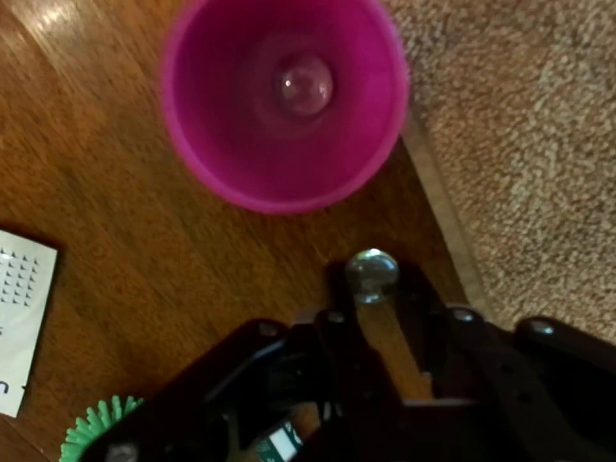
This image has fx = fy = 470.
> How far off is the surface at column 341, row 77 from whoever took this picture? Roughly is fine. Answer in a sentence.
It's roughly 136 millimeters from the lens.
> Which is farther from the spot the photo was taken from, the surface at column 373, row 23 or the surface at column 68, row 229? Answer in a sentence.
The surface at column 68, row 229 is further.
> Estimate the distance from the camera to the surface at column 221, row 326. Roughly is fine. Tell me briefly.
Approximately 177 millimeters.
> Out of the surface at column 292, row 87 and the surface at column 570, row 271, which is closer in? Answer in a sentence.
The surface at column 292, row 87 is closer.
> How distant is the surface at column 529, row 183 from the surface at column 68, row 229? Roughly is fine. Answer in a sentence.
My estimate is 156 millimeters.
> Estimate the camera's range to the surface at column 529, row 183. Roughly is fine. Tell me briefly.
Around 156 millimeters.
